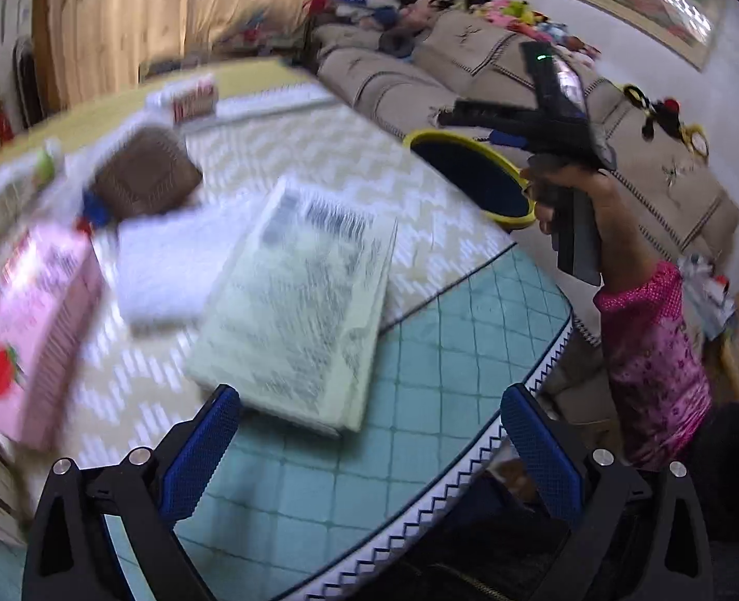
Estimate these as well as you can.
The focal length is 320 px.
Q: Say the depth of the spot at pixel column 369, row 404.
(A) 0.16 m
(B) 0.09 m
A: (A)
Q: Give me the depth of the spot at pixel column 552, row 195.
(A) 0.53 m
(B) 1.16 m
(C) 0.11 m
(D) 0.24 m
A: (D)
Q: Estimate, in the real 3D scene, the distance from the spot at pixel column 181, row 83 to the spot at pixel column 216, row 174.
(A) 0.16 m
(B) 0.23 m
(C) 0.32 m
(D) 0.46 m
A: (A)
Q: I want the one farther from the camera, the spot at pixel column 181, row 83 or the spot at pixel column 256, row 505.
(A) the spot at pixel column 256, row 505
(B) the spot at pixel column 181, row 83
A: (B)
